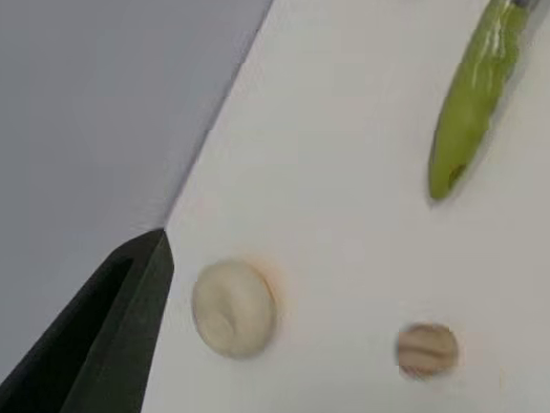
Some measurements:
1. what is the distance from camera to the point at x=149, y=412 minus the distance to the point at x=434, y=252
Around 14.4 cm deeper.
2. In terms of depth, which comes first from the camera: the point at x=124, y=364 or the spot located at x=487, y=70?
The nearer one is the point at x=124, y=364.
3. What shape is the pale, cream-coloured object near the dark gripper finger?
It is roundish, like a slightly oval disc.
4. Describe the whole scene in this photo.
A white surface holds a pale round object, a smaller brown roundish object and a long green object that runs out of the frame at the top right. A plain grey area fills the upper left. A dark gripper finger reaches in from the lower left.
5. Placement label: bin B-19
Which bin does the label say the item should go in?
Bin B-19
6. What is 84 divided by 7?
12
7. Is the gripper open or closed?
Can't tell from this view
